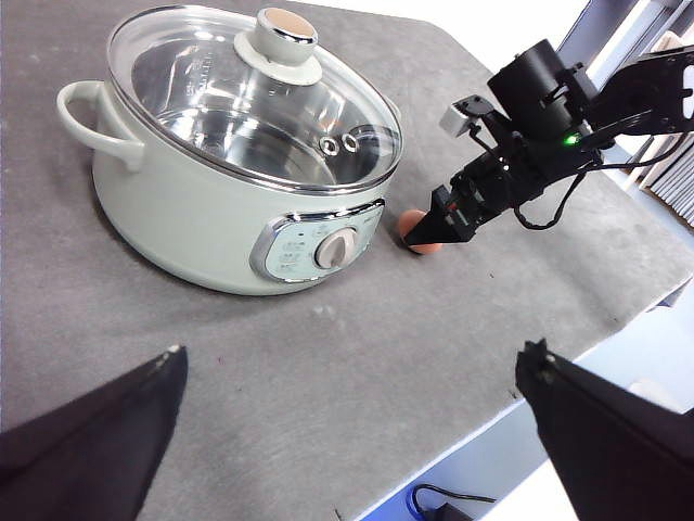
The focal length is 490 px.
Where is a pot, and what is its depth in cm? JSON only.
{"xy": [196, 217], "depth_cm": 34.5}
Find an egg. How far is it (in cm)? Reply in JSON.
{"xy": [412, 221], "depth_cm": 55.0}
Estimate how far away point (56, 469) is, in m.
0.08
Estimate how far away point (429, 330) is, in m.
0.49
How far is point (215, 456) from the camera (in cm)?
33.1
